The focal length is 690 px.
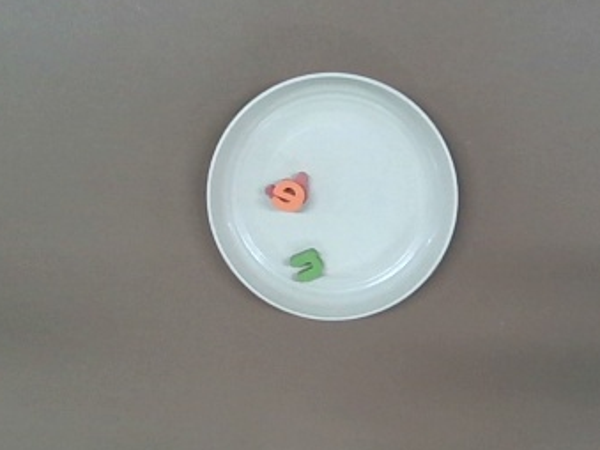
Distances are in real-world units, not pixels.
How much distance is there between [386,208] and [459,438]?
225 mm

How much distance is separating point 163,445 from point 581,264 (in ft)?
1.335

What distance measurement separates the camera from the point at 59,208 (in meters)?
0.588

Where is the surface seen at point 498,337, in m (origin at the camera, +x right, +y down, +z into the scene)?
(0.173, 0.098, 0.583)

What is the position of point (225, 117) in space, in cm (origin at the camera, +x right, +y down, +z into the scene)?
(-5.9, -8.5, 56.1)

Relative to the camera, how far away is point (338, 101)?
542mm

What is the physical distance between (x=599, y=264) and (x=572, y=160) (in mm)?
93

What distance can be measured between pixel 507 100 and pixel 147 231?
0.313m

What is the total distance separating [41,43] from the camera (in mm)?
559

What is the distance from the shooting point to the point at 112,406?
0.626 meters

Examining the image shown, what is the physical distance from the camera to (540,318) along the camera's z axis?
0.576 m

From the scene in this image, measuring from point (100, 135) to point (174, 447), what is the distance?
0.287 meters

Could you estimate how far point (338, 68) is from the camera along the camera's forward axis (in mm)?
545

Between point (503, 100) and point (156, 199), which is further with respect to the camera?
point (156, 199)

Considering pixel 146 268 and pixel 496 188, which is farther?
pixel 146 268

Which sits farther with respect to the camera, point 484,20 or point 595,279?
point 595,279

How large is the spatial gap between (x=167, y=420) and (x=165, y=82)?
29.9cm

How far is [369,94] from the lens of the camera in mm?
534

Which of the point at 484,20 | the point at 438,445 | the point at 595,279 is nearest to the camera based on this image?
the point at 484,20

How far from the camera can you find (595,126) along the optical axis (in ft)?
1.766

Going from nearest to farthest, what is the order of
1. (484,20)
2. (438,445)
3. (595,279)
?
(484,20) → (595,279) → (438,445)

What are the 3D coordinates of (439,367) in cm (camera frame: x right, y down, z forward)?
(12.4, 12.6, 59.3)

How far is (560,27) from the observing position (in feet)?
1.722
